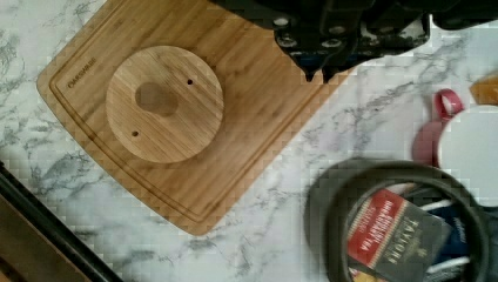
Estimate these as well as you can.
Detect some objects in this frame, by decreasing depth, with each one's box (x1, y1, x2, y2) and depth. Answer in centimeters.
1. red mug: [412, 89, 464, 167]; 44.9 cm
2. wooden cutting board: [38, 0, 345, 235]; 44.2 cm
3. round wooden lid: [106, 46, 224, 163]; 39.2 cm
4. tea bag packet: [405, 187, 470, 282]; 35.3 cm
5. tea bag packet: [348, 189, 451, 282]; 34.9 cm

